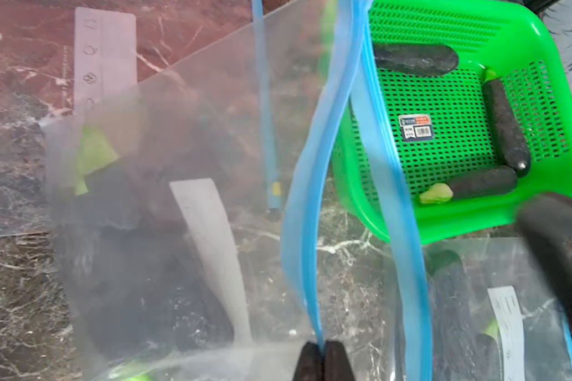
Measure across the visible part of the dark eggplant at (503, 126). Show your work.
Real span ≈ 14.8 cm
Endpoints: (488, 81), (521, 176)
Apparent span = √((521 - 488)² + (176 - 81)²) = 101 px
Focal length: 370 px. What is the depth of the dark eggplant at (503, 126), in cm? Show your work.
Depth = focal length · real span / apparent span = 370 · 14.8 / 101 = 54.2 cm
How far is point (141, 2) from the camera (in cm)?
39.5
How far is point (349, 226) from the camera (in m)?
0.437
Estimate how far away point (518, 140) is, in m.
0.541
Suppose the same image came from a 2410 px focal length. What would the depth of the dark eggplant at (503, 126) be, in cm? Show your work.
Depth = focal length · real span / apparent span = 2410 · 14.8 / 101 = 353.1 cm
